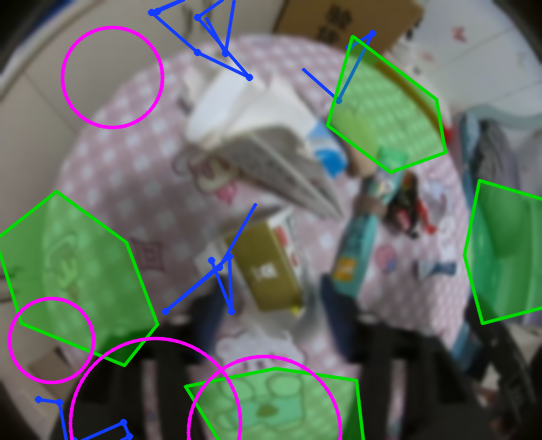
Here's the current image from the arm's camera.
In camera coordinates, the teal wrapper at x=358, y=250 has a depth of 14.8 cm.
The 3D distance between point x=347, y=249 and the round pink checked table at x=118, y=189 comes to 18.1 cm.
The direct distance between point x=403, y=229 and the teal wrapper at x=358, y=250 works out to 5.9 cm.
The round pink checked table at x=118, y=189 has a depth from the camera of 12.2 cm.
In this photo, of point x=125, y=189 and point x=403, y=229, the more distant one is point x=403, y=229.
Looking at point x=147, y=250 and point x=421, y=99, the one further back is point x=421, y=99.
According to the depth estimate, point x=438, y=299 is 20.0 cm from the camera.
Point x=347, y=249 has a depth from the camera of 15.5 cm.
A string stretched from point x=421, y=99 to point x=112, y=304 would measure 149.3 cm.
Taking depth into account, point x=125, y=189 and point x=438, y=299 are 36.0 cm apart.
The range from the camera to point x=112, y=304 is 11.3 cm.
